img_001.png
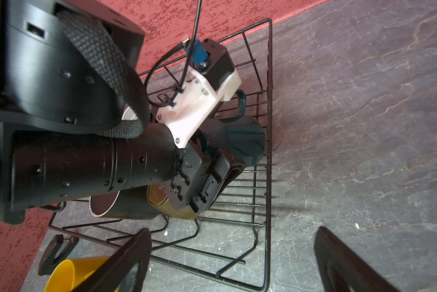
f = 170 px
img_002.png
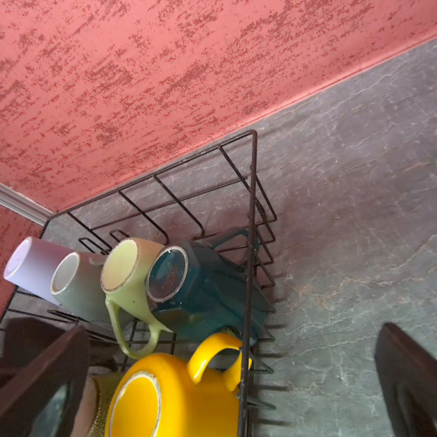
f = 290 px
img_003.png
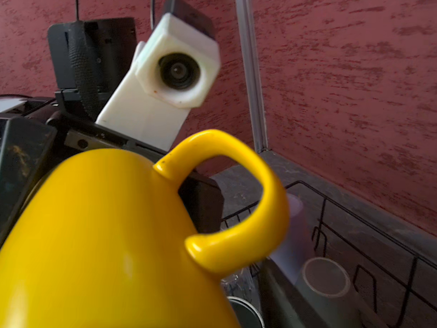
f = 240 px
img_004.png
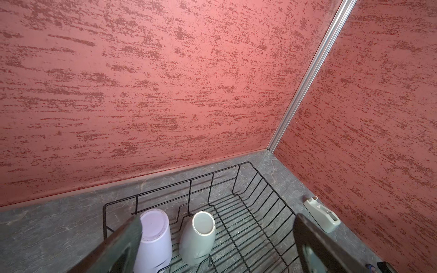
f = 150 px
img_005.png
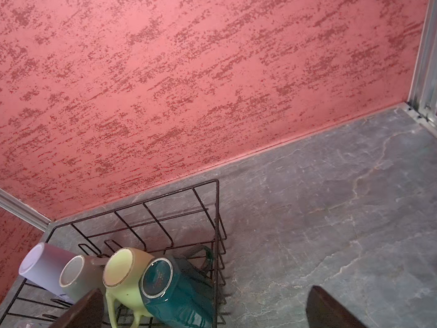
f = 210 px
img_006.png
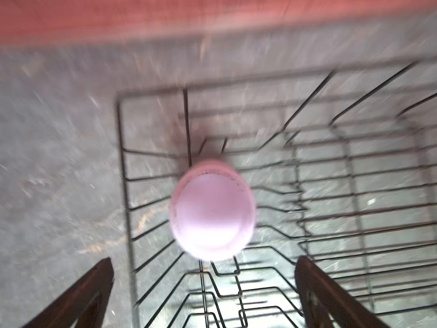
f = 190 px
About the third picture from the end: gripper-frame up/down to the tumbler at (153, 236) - down by 7.2in
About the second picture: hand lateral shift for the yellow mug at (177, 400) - left by 1.5in
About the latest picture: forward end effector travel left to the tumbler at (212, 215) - 1.4in
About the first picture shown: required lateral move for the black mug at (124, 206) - left
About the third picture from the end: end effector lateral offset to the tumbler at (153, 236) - left by 4.4in
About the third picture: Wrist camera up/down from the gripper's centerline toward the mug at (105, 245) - up
